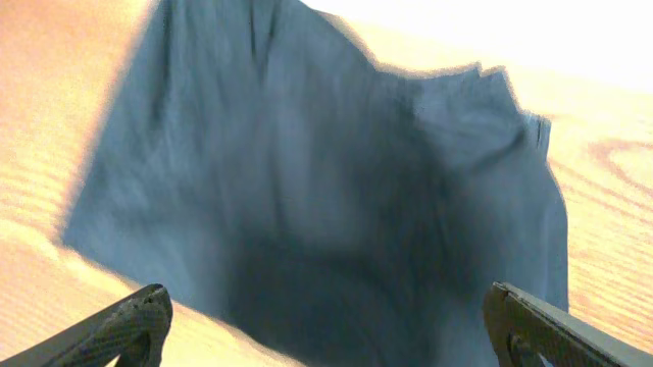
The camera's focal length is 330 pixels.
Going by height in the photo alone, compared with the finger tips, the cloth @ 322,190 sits higher.
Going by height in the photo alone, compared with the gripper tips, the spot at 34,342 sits lower.
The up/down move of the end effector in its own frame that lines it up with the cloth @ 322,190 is 5 centimetres down.
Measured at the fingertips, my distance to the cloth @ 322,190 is 18 centimetres.
